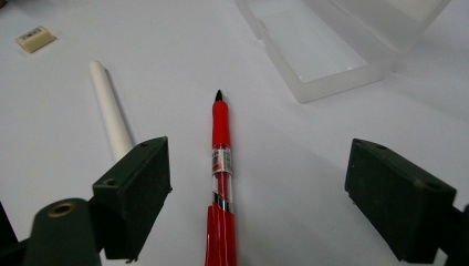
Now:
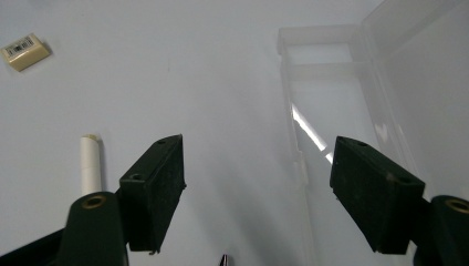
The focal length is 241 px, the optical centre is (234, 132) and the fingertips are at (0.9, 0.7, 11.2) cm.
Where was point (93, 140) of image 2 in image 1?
[100, 66]
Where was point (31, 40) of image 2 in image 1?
[40, 29]
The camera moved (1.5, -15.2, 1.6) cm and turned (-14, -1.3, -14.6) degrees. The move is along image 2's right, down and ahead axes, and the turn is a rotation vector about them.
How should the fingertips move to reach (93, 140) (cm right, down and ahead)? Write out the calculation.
Same point in image 1: (100, 66)
Lens distortion: small
Without the rotation = (100, 66) rotated by (14, 1.3, 14.6) degrees = (122, -38)
Parallax in y = -38 − 140 = -178 px
Pixels from centre = -38 − 132 = -170 px
Depth = (focal length × move down − pixels from centre × move ahead) ÷ parallax = (241 × (-15.2) − (-170) × 1.6) ÷ (-178) = (-3663.2 − (-272)) ÷ (-178) = -3391.2 ÷ (-178) = 19.1 cm
Right of the camera = (x − centre x) × depth ÷ focal length = (93 − 234) × 19.1 ÷ 241 = -11.2 cm
Down from the camera = (y − centre y) × depth ÷ focal length = (140 − 132) × 19.1 ÷ 241 = 0.6 cm
From the fingertips = (right, down, depth) − fingertips = (-11.2, 0.6, 19.1) − (0.9, 0.7, 11.2) = (-12.1, -0.1, 7.9) cm
Between the fingers? no
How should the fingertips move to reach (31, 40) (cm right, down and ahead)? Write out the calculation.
Same point in image 1: (40, 29)
Lens distortion: small
Without the rotation = (40, 29) rotated by (14, 1.3, 14.6) degrees = (60, -104)
Parallax in y = -104 − 40 = -144 px
Pixels from centre = -104 − 132 = -236 px
Depth = (focal length × move down − pixels from centre × move ahead) ÷ parallax = (241 × (-15.2) − (-236) × 1.6) ÷ (-144) = (-3663.2 − (-377.6)) ÷ (-144) = -3285.6 ÷ (-144) = 22.8 cm
Right of the camera = (x − centre x) × depth ÷ focal length = (31 − 234) × 22.8 ÷ 241 = -19.2 cm
Down from the camera = (y − centre y) × depth ÷ focal length = (40 − 132) × 22.8 ÷ 241 = -8.7 cm
From the fingertips = (right, down, depth) − fingertips = (-19.2, -8.7, 22.8) − (0.9, 0.7, 11.2) = (-20.1, -9.4, 11.6) cm
Between the fingers? no
